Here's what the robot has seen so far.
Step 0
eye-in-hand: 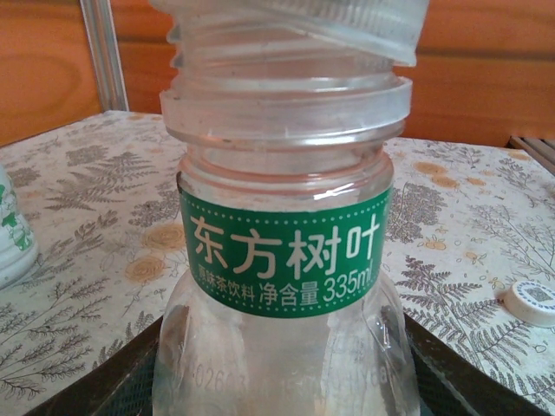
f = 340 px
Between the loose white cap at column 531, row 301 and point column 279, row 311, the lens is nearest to point column 279, row 311.
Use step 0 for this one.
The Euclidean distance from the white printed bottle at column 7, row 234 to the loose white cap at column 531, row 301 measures 33 centimeters.
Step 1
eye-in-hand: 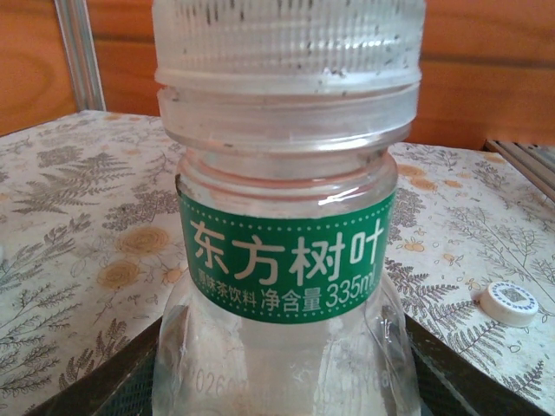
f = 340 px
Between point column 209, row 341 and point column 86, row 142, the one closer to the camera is point column 209, row 341.
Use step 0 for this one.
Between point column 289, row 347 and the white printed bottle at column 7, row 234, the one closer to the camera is point column 289, row 347.
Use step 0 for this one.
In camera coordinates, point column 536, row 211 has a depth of 33 centimeters.
